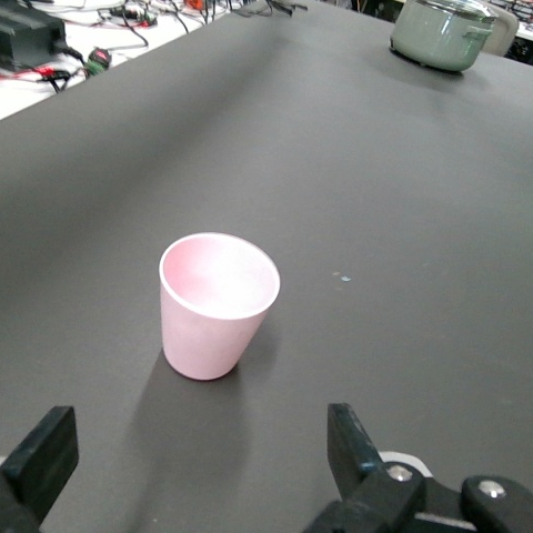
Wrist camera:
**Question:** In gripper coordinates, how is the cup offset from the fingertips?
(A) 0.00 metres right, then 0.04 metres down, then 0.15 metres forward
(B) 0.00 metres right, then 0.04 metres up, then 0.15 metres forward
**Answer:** B

